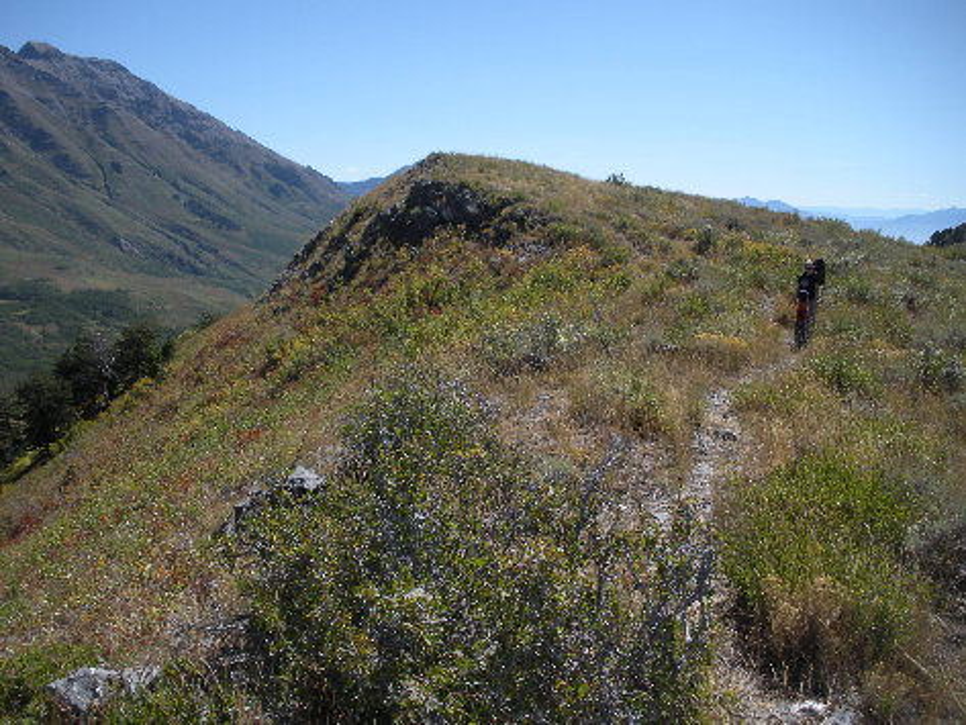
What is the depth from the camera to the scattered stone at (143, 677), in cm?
378.6
